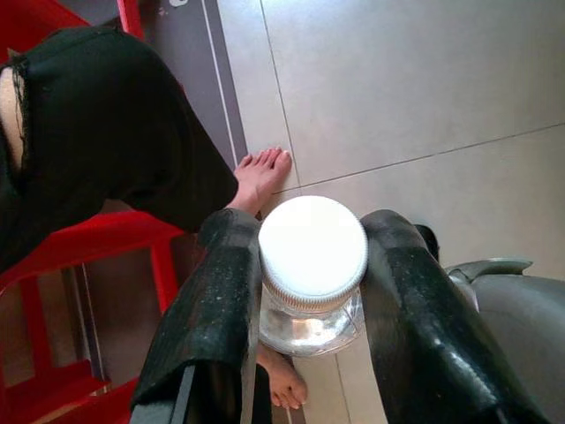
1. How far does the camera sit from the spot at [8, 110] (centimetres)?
The spot at [8, 110] sits 21.1cm from the camera.
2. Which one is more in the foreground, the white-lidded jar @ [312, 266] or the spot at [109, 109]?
Comparing the white-lidded jar @ [312, 266] and the spot at [109, 109], the smaller distance from the camera belongs to the white-lidded jar @ [312, 266].
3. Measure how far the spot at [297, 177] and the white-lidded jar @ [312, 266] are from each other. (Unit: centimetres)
The Euclidean distance from the spot at [297, 177] to the white-lidded jar @ [312, 266] measures 62.3cm.
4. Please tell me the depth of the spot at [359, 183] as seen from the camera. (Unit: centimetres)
The range from the camera to the spot at [359, 183] is 67.1cm.
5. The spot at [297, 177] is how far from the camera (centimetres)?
The spot at [297, 177] sits 70.1cm from the camera.
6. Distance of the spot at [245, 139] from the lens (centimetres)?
In this image, the depth of the spot at [245, 139] is roughly 71.7cm.
